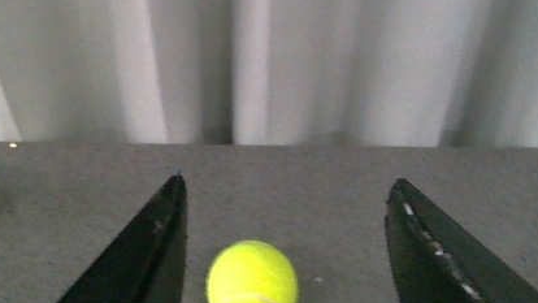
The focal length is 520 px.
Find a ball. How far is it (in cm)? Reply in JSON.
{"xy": [251, 280], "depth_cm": 36.4}
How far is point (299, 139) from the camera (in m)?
0.605
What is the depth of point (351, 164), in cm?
56.8
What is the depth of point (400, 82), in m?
0.554
